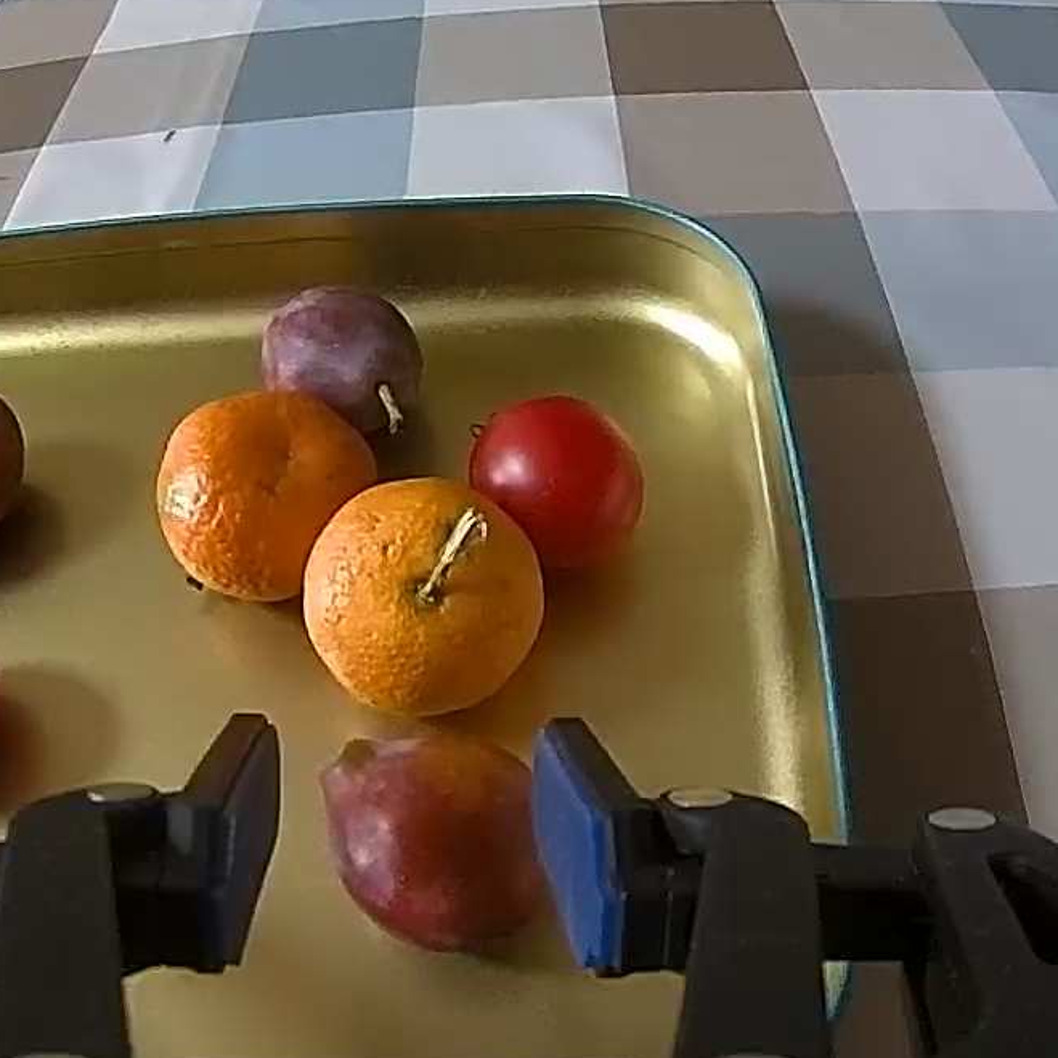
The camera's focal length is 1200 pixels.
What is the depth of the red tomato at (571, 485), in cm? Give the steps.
True span ~ 3.5 cm
Edges: (503, 409), (623, 543)
Span in the image = sqrt((623 - 503)**2 + (543 - 409)**2) = 180 px
Depth = focal length * true span / span in the image = 1200 * 3.5 / 180 = 23.3 cm
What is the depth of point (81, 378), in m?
0.298
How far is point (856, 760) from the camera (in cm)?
20.6
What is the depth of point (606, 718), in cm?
21.9
